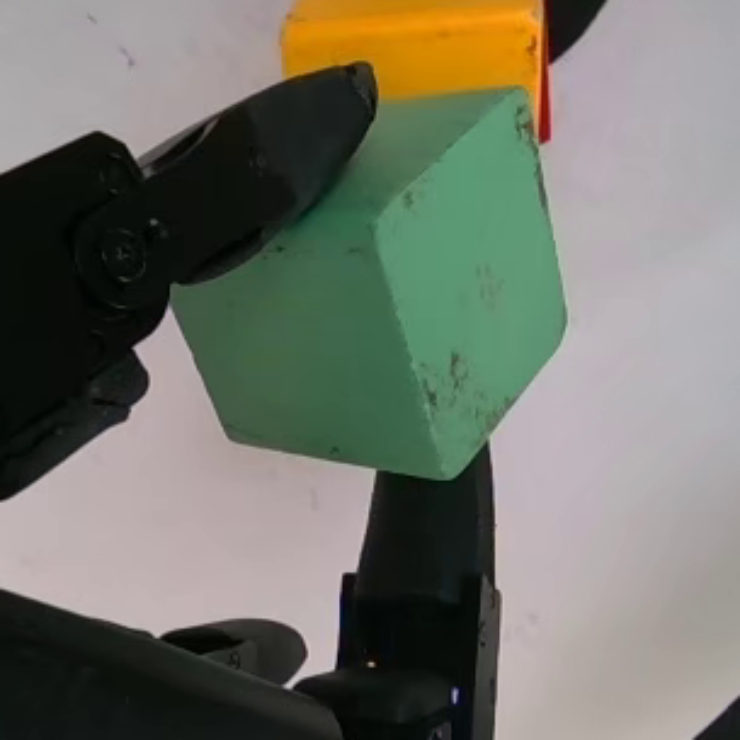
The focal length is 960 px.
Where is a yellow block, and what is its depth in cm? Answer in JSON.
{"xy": [445, 25], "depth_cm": 17.3}
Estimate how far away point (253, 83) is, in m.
0.281
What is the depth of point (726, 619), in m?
0.377
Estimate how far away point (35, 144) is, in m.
0.306
